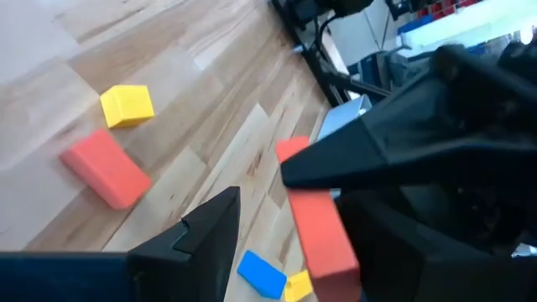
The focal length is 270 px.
Operator: If the robot was trying to centre the yellow cube at 126,101, did its aim overshoot to the left?
Robot: No.
Operator: In top-left-origin pixel coordinates, is the y of the red block at 96,158 minus the y of the yellow cube at 126,101 positive or negative?
Robot: Positive.
Operator: If only the left half of the picture were kept, would the red block at 96,158 be cropped out?
Robot: No.
Operator: Sweeping a ruler's edge top-to-bottom across the picture, which object does it meet first, the yellow cube at 126,101 or the red block at 96,158?
Robot: The yellow cube.
